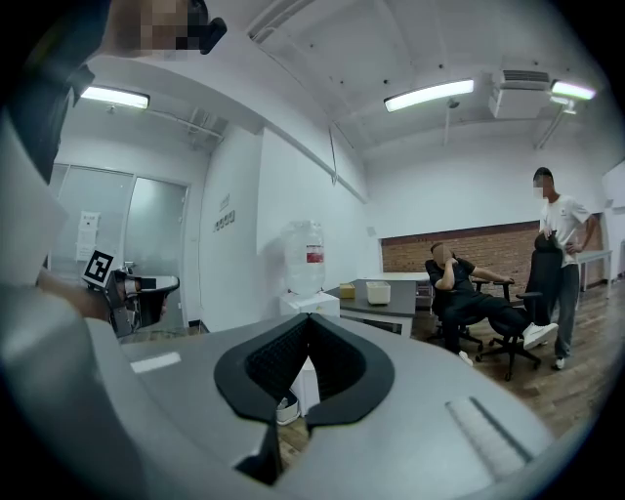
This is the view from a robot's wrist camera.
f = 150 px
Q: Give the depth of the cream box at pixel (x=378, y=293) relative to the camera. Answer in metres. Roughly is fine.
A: roughly 0.88 metres
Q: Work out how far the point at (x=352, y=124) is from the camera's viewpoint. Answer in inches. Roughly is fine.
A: roughly 79 inches
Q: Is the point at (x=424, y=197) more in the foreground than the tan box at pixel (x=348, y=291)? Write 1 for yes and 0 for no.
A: 0
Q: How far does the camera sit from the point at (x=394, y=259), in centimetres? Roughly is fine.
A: roughly 257 centimetres
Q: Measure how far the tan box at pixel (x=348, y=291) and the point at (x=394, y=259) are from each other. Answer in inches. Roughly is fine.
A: roughly 76 inches
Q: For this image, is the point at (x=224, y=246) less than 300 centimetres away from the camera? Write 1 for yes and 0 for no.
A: 1
